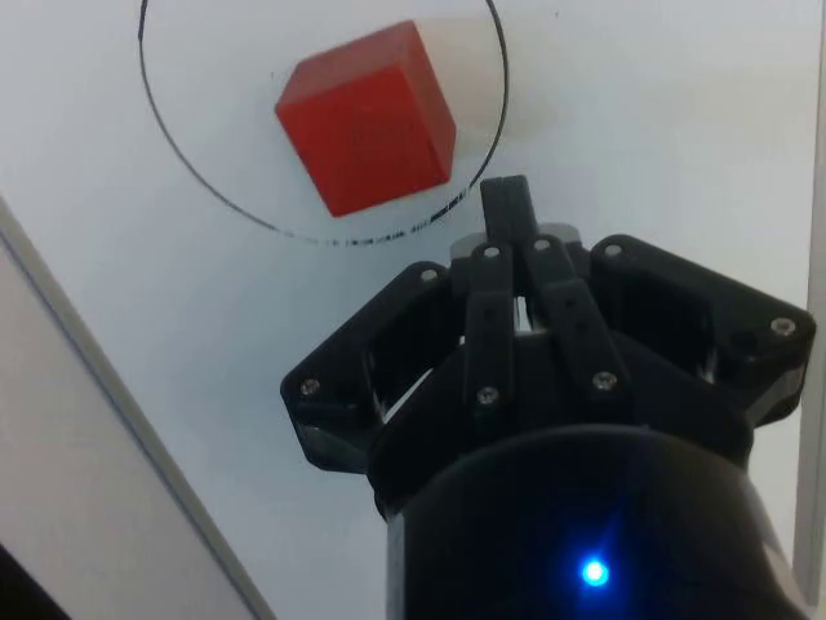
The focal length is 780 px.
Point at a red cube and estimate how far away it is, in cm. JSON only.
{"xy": [368, 116], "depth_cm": 27.0}
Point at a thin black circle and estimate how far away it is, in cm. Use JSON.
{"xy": [204, 181], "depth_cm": 35.8}
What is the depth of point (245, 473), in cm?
49.0
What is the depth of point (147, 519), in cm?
50.2
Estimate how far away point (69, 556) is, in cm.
44.0
